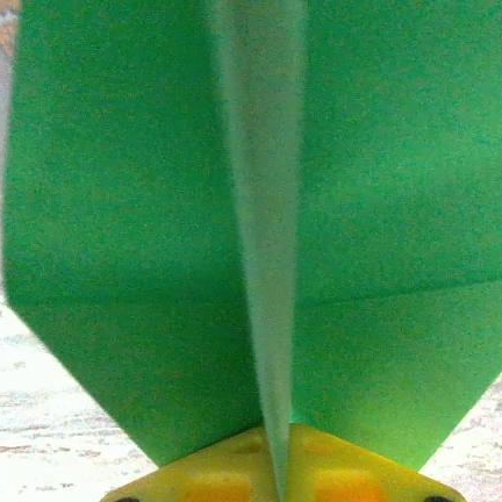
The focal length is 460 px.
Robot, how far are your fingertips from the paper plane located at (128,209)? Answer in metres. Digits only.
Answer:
0.056
